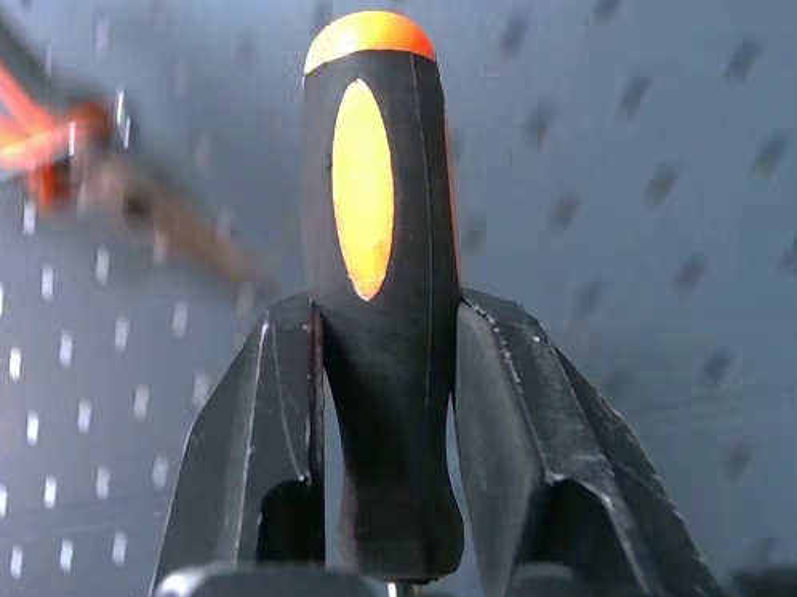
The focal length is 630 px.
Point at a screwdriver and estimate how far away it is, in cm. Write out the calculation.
Position in the image: (373, 274)
Edges: (361, 13), (408, 592)
Apparent size = √((408 − 361)² + (592 − 13)²) = 581 px
True size ≈ 8.8 cm
Distance from the camera = focal length × true size ÷ apparent size = 630 × 8.8 ÷ 581 = 9.5 cm
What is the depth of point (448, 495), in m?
0.093
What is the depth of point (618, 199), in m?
0.175
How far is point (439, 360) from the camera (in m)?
0.091
